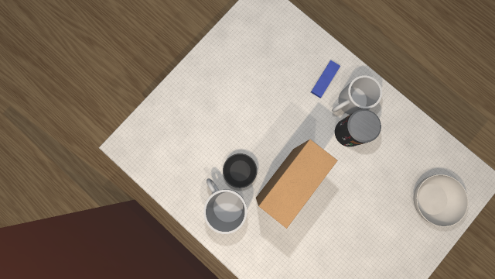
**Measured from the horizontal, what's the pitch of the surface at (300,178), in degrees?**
0 degrees

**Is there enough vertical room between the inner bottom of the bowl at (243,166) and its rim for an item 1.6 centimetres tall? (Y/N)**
Y

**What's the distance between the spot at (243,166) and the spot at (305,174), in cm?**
24.1 centimetres

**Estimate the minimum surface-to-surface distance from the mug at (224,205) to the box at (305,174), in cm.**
2.4 centimetres

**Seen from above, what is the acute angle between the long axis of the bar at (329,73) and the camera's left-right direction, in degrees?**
58 degrees

